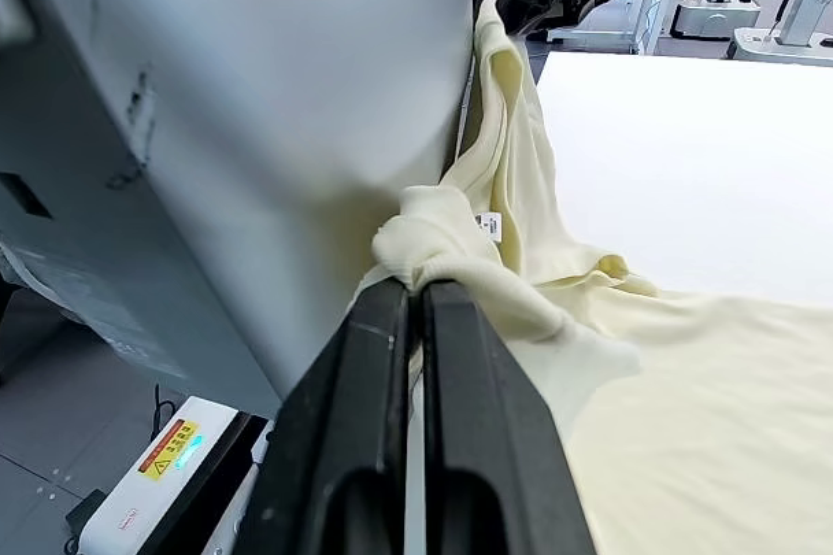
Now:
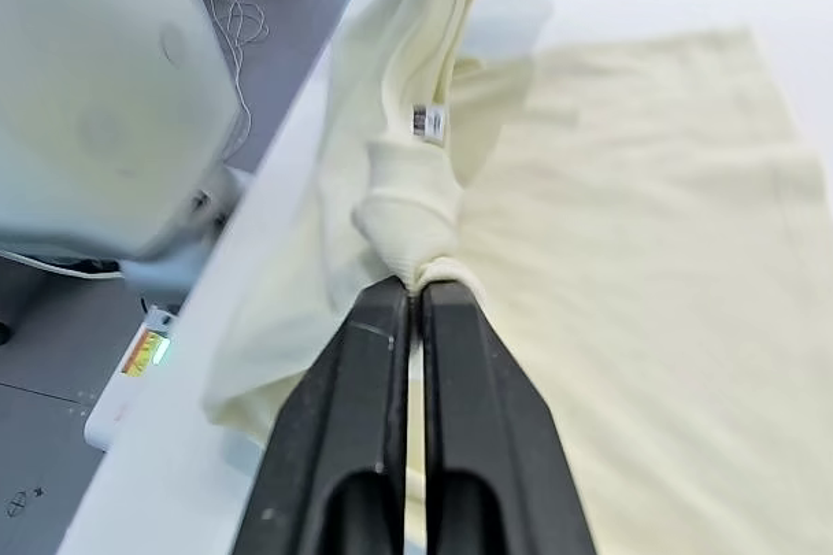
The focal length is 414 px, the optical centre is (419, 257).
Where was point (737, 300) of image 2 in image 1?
out of view
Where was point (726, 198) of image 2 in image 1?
out of view
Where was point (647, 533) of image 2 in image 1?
out of view
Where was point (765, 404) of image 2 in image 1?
out of view
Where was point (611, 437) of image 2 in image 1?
out of view
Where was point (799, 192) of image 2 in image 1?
out of view
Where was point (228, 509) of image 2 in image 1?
out of view
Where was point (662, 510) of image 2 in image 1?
out of view
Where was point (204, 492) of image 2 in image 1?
out of view
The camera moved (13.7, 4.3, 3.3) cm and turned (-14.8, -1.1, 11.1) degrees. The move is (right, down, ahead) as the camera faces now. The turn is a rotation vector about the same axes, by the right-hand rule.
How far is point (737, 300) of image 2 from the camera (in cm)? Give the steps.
Match in image 1: out of view, so can't triangulate
Depth by eye ~ 17.8 cm
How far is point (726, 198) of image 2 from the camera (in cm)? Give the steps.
Match in image 1: out of view, so can't triangulate
Depth by eye ~ 20.5 cm
